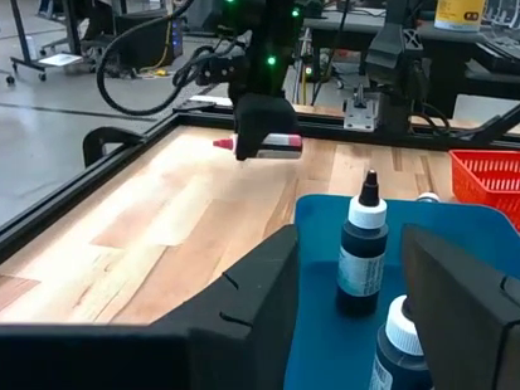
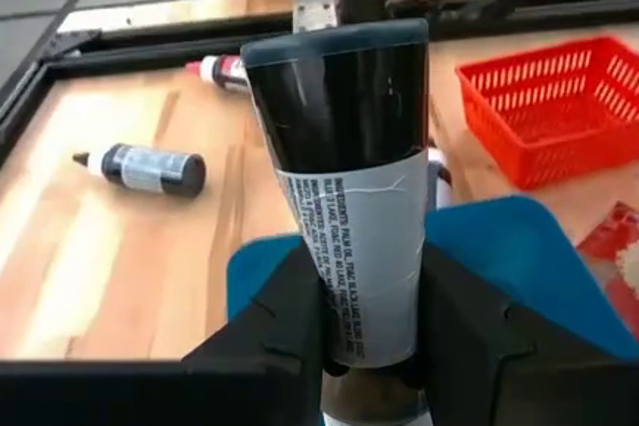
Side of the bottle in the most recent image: left.
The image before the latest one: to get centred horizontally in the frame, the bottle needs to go left.
